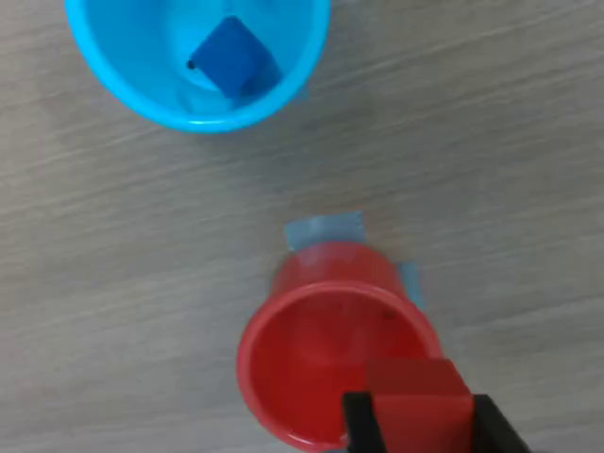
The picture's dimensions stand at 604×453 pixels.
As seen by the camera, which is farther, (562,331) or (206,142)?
(562,331)

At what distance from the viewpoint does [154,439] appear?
37.7 centimetres

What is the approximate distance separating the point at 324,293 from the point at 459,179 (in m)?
0.097

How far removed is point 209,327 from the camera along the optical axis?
13.69 inches

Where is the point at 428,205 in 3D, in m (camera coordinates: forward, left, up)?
(0.314, -0.070, 0.013)

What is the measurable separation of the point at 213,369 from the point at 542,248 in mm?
205

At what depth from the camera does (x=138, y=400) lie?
14.48 inches

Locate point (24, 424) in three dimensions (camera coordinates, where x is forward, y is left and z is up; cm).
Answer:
(37.9, 18.0, -12.7)

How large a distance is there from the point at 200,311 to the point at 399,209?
132 millimetres

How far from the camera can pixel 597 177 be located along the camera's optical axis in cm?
30.5

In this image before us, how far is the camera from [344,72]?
294 millimetres

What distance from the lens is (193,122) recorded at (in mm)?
231

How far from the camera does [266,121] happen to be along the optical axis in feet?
0.998

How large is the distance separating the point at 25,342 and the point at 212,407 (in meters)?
0.122

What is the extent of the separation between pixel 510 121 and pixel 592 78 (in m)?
0.043

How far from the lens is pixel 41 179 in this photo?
1.057ft

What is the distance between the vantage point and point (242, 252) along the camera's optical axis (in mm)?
330

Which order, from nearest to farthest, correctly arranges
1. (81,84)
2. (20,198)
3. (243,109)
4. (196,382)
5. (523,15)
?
1. (243,109)
2. (523,15)
3. (81,84)
4. (20,198)
5. (196,382)

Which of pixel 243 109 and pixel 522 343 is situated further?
pixel 522 343

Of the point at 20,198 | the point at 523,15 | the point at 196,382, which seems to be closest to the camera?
the point at 523,15

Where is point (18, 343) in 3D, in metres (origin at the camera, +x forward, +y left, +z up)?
(0.359, 0.174, -0.071)

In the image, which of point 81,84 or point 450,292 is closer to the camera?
point 81,84

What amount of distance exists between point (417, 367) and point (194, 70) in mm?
194
